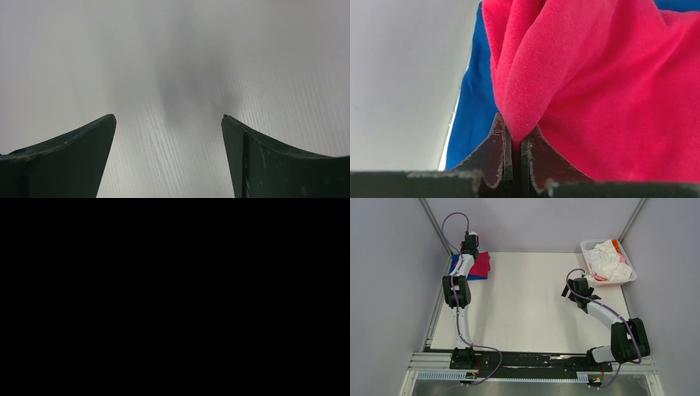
Work out how far the surface at (632,111) is from the surface at (659,73). Don't use digits. Three centimetres.
how far the surface at (545,163) from the surface at (650,98)
Don't use digits. Thirteen centimetres.
What's the depth to the surface at (696,65)? Don't use digits. Nineteen centimetres.
Need depth of the surface at (632,111) from the camera. Don't use digits. Nineteen centimetres.
Depth-wise, which is further back, the surface at (650,98) or the surface at (545,163)? The surface at (650,98).
Tell me how far into the scene the surface at (668,49) sits, measured from the camera. Don't use digits. Nineteen centimetres.
Estimate the distance between the camera and the surface at (685,53). Don't use digits. Nineteen centimetres.
Find the real distance, not the image one, between the surface at (668,49) and the surface at (696,65). Don't use digits. Two centimetres.
